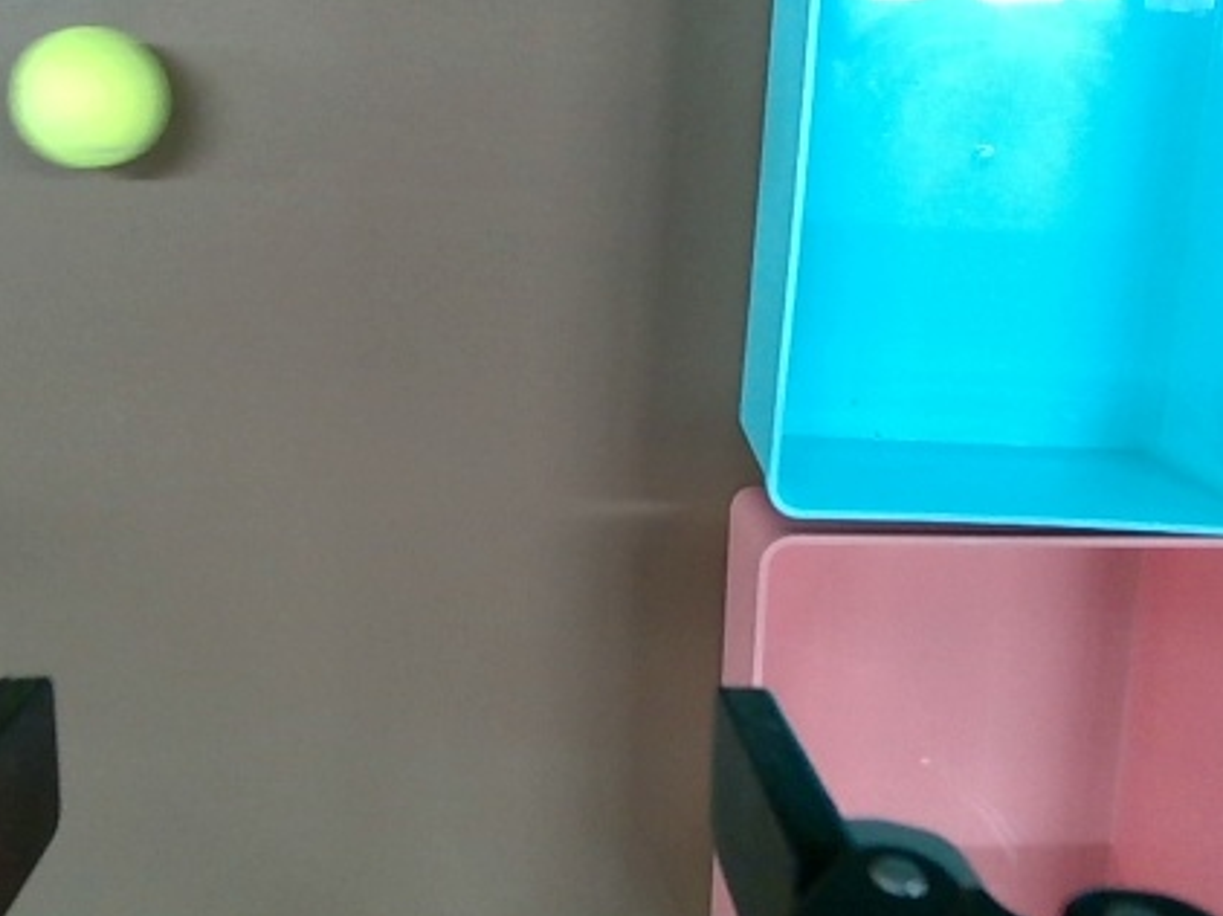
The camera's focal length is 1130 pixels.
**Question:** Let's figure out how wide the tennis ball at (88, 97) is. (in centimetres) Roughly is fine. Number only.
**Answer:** 8

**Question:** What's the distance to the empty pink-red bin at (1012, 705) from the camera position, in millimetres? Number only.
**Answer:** 602

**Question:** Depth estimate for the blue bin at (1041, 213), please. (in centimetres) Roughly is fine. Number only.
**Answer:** 57

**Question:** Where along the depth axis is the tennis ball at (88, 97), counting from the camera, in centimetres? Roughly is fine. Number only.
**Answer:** 51

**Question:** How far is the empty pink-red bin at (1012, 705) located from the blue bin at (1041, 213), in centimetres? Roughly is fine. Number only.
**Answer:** 27

